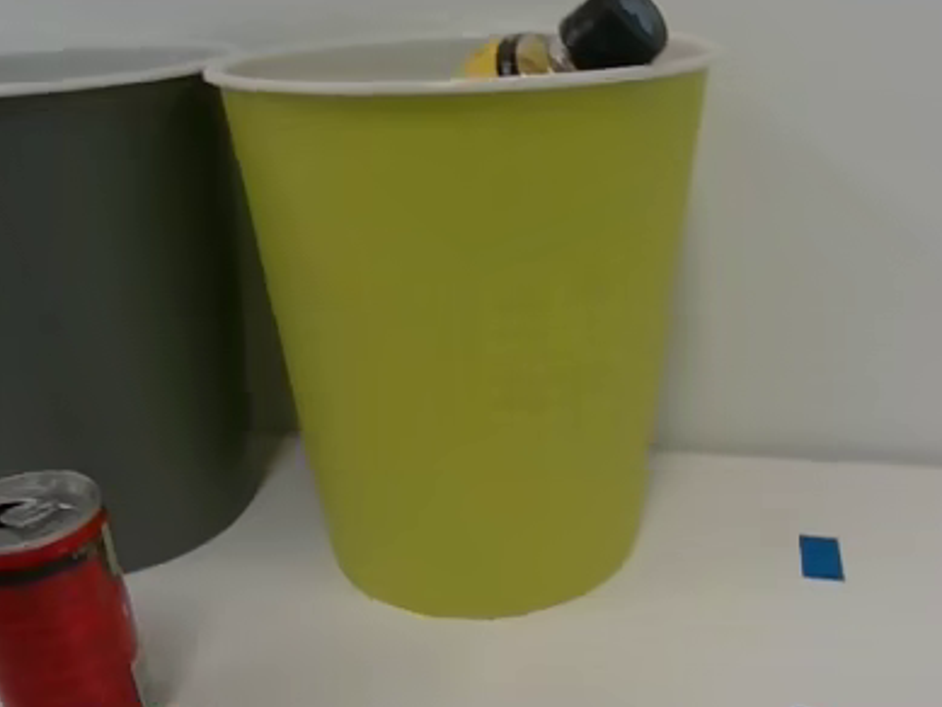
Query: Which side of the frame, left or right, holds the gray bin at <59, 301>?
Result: Left
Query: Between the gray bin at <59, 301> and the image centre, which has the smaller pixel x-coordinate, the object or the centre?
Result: The object
